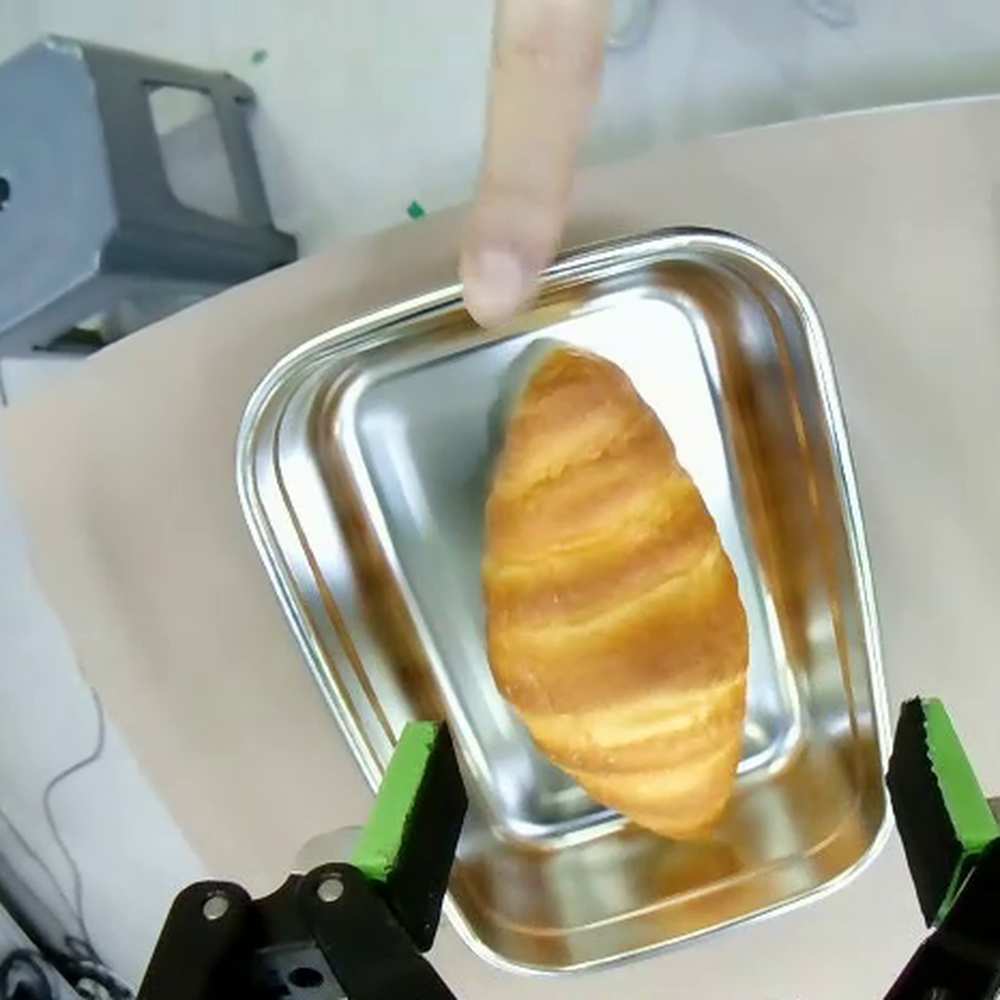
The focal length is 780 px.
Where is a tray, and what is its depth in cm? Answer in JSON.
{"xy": [372, 428], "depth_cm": 20.1}
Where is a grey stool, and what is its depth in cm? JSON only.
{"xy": [63, 226], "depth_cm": 54.4}
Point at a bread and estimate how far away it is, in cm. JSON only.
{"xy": [614, 612], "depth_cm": 17.6}
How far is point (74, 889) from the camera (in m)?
1.235
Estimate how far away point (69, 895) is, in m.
1.240
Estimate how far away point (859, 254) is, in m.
0.207
